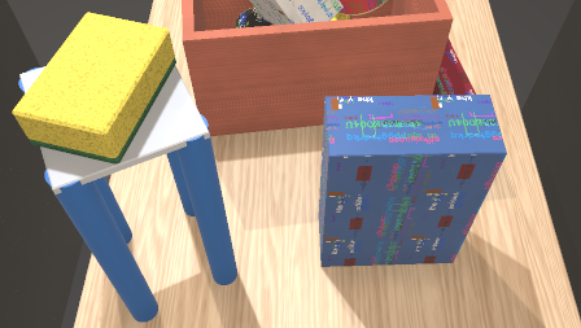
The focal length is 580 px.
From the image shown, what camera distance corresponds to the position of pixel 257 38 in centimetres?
62.8

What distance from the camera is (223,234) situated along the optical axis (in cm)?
55.7

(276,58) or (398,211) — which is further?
(276,58)

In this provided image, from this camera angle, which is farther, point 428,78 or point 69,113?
point 428,78

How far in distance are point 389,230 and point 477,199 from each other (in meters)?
0.10

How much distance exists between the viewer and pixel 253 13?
793mm

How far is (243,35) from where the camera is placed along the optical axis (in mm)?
623

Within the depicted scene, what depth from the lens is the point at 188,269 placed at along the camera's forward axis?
656 millimetres

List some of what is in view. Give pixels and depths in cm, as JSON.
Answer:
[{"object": "sponge", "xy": [97, 88], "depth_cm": 40.7}]

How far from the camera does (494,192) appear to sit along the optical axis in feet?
2.31

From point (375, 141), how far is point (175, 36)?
19.00 inches

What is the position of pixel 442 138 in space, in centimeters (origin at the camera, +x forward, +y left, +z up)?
(48.6, -13.0, 2.2)

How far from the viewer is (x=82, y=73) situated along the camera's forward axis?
1.362 ft

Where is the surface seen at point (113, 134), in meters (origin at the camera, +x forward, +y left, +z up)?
(0.396, 0.118, 0.020)

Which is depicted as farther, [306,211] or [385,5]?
[385,5]

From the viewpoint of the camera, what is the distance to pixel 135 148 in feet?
1.39

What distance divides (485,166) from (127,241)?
15.88 inches

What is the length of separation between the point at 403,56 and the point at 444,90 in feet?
0.34
